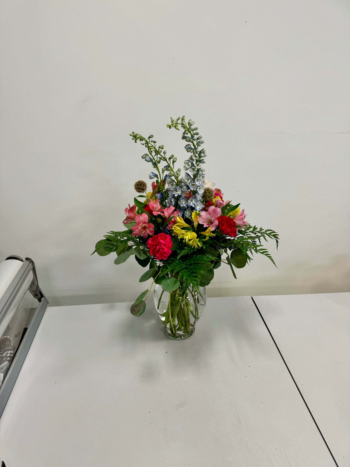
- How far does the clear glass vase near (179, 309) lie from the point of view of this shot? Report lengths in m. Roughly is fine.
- about 0.91 m
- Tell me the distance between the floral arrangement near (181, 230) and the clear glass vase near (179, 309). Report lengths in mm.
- about 275 mm
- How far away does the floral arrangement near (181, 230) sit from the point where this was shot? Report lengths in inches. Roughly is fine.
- about 29 in
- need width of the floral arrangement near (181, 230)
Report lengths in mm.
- about 496 mm
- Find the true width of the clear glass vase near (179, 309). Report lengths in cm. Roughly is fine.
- about 13 cm
